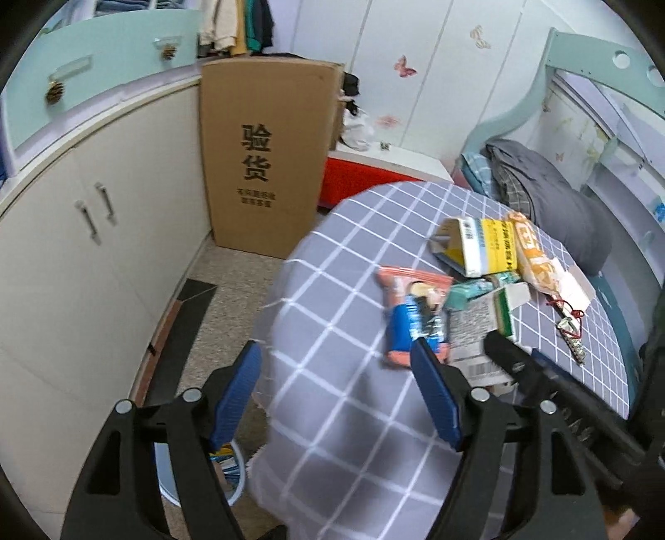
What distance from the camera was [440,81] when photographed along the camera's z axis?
3.335ft

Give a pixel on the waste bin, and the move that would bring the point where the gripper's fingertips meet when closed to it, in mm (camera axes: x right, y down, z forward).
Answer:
[229,468], offset (-300, 515, 405)

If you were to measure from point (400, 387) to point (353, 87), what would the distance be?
1.342 m

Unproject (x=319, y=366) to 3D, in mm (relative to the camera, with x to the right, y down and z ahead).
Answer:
(-9, 58, 158)

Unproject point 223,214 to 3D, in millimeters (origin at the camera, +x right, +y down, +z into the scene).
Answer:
(-472, -268, 994)

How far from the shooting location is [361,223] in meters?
0.264

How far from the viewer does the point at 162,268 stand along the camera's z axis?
74.9 cm

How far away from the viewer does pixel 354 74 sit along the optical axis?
106.6cm

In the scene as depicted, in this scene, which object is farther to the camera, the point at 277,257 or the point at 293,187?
the point at 277,257

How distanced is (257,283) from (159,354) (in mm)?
512

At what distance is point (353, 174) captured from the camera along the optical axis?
3.910 feet

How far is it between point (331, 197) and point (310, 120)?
625mm

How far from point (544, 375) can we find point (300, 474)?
144mm

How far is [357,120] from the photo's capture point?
1098 millimetres

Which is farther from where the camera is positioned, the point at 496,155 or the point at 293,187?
the point at 496,155

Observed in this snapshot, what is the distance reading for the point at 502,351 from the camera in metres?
0.130

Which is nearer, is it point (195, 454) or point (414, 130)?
point (195, 454)

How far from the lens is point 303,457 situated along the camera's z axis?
119 millimetres
